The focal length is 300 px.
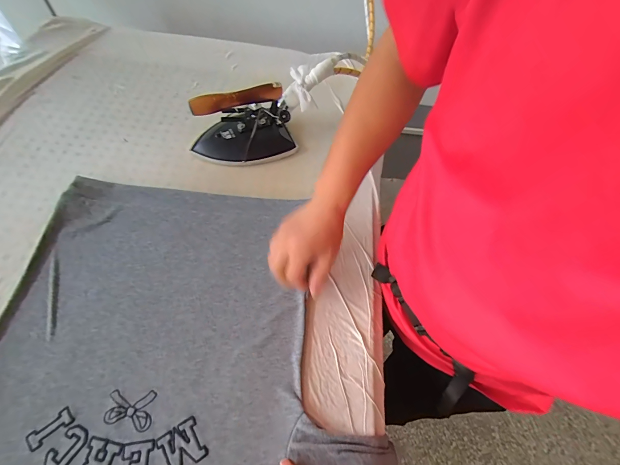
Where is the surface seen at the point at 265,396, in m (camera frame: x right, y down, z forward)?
(-0.060, 0.221, 0.404)

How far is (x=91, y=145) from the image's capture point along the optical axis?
612mm

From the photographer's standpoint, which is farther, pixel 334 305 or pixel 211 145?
pixel 211 145

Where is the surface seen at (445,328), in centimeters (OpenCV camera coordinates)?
(14.1, 9.9, 31.1)

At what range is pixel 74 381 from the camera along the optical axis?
1.310 feet

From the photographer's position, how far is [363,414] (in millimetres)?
403

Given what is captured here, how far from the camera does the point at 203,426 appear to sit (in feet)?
1.252

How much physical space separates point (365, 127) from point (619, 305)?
29.6 cm

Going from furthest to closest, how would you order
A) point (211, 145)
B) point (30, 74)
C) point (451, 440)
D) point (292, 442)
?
point (451, 440)
point (30, 74)
point (211, 145)
point (292, 442)

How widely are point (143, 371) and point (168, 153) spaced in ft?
1.351

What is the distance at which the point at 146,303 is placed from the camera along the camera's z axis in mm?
454

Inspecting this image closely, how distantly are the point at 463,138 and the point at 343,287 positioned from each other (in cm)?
30.0

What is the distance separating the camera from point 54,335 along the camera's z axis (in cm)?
42.7

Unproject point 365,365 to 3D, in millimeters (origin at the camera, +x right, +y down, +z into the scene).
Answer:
(81, 192, 431)

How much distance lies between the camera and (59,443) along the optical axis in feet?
1.195

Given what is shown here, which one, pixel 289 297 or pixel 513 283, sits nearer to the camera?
pixel 513 283

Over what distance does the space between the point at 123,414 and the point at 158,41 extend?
923mm

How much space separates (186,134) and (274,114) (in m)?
0.190

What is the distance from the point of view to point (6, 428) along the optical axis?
0.368 m

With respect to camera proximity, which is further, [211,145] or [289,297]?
[211,145]

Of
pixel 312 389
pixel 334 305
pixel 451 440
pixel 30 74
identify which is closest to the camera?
pixel 312 389

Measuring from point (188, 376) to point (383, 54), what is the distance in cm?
48.7

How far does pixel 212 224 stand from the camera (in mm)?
531
